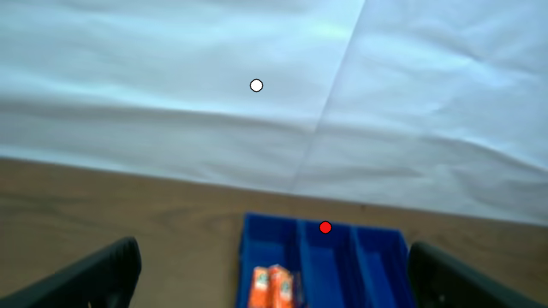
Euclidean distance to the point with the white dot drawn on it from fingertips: 38.2 cm
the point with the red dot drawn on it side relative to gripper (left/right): Right
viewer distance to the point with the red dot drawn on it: 50.1 cm
